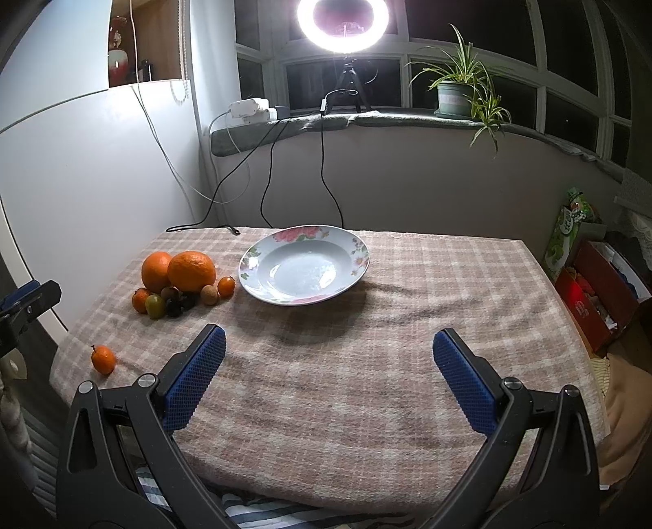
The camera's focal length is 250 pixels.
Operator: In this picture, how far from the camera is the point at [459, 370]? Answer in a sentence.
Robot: The distance between the lens and the point at [459, 370] is 76mm.
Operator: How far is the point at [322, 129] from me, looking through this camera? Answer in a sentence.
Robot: The scene depth at the point at [322, 129] is 616mm.
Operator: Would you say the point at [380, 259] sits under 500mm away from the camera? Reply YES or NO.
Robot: YES
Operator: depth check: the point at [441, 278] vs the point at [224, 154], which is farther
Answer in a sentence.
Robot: Between the point at [441, 278] and the point at [224, 154], the object deeper in the scene is the point at [224, 154].
